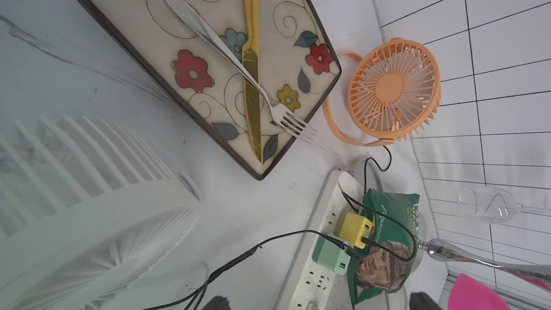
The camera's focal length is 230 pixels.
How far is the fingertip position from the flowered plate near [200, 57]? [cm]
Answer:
22.3 cm
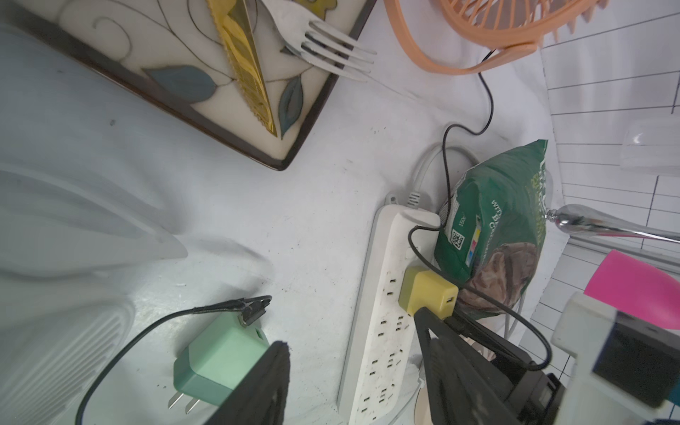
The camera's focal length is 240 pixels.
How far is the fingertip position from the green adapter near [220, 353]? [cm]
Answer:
11.0 cm
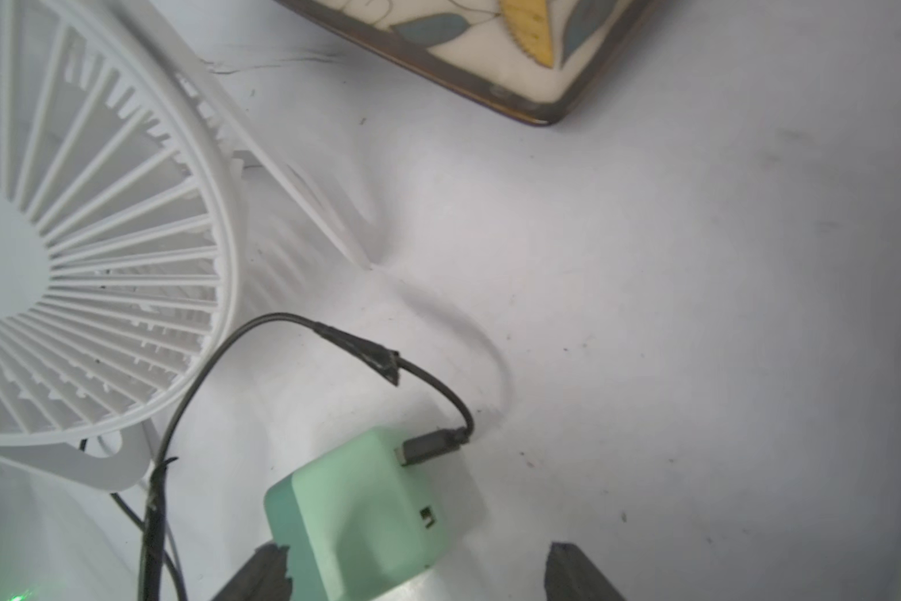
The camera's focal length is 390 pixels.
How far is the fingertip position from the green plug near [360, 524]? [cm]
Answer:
2.2 cm
